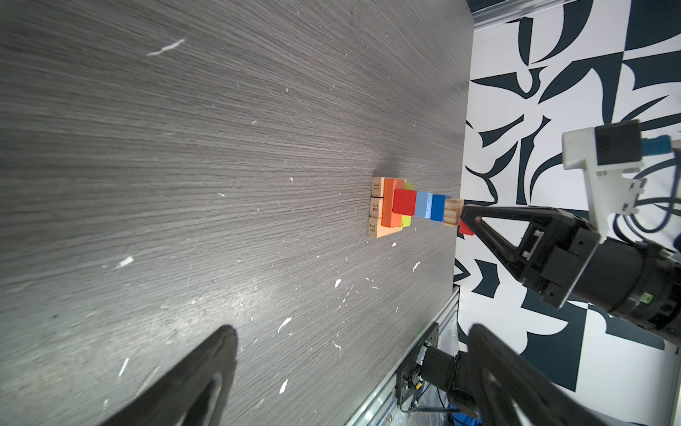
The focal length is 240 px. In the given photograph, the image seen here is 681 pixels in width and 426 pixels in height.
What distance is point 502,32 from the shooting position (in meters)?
0.634

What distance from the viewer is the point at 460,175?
2.158 feet

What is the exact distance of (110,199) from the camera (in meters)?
0.124

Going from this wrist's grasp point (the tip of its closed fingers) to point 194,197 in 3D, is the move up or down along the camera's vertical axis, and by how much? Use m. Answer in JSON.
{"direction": "up", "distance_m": 0.054}

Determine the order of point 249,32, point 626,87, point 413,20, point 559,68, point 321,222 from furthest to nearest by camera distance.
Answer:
point 559,68 → point 626,87 → point 413,20 → point 321,222 → point 249,32

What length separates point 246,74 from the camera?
173mm

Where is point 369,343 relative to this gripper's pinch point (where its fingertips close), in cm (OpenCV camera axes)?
(3.2, 14.1, 25.4)

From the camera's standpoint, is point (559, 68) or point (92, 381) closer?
point (92, 381)

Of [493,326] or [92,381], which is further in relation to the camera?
[493,326]

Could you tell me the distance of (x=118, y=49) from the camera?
12.1 centimetres

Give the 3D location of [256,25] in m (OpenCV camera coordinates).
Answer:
(-0.069, -0.123, 0.175)

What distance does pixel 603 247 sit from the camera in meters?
0.194

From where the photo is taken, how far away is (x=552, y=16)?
576 mm

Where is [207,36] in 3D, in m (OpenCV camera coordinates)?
(-0.090, -0.100, 0.151)

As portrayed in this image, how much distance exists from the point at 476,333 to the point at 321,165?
0.614 feet

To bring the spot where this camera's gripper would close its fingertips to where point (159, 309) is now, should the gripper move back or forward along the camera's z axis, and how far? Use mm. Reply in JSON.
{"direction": "forward", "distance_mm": 51}

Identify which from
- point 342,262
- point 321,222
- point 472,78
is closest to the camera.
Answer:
point 321,222

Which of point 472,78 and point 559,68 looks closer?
point 559,68

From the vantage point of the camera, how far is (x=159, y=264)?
14.2 cm

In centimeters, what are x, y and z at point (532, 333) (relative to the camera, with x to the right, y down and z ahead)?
(49.3, 32.7, 63.7)

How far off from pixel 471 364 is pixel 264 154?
7.01 inches

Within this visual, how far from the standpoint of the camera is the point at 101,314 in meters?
0.125

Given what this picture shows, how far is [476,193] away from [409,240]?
1.295ft

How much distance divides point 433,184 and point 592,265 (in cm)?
31.5

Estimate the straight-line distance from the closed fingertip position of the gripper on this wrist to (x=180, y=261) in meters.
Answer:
0.122

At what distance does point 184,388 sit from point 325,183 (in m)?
0.193
